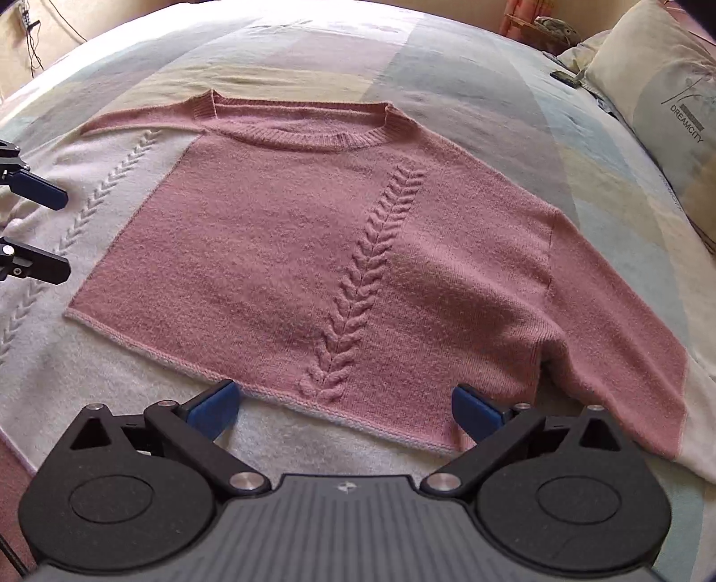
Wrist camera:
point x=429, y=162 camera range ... 9.8 in
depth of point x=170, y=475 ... 2.1 in
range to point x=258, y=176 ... 9.0 in
